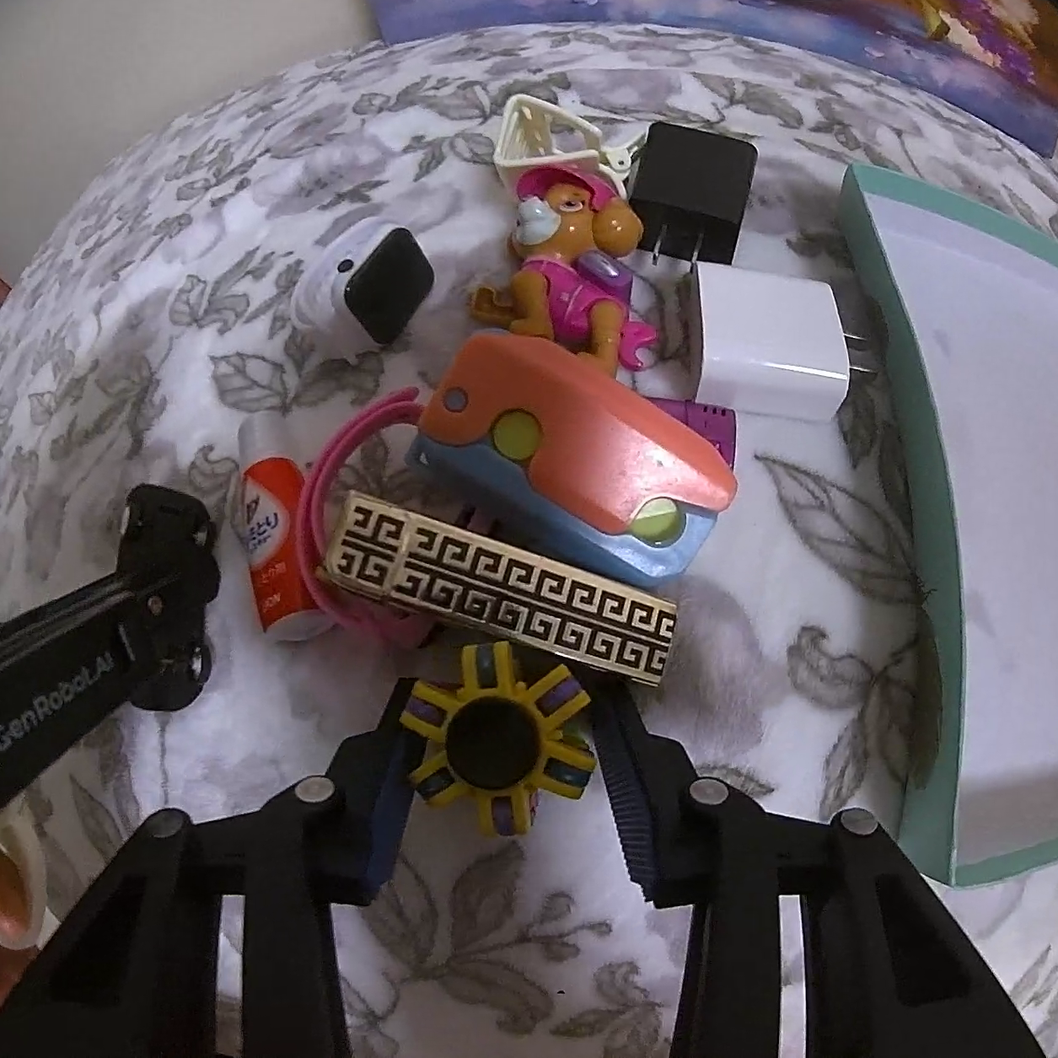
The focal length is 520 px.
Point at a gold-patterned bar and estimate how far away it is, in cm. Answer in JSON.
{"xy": [496, 580], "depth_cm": 10.9}
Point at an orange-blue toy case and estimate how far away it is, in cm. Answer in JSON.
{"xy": [571, 459], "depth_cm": 10.8}
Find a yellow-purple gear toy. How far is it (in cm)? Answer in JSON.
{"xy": [499, 735], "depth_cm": 9.4}
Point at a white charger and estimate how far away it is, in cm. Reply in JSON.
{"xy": [771, 353], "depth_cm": 11.2}
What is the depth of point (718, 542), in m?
0.128
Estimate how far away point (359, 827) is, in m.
0.072
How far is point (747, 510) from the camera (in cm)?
12.9
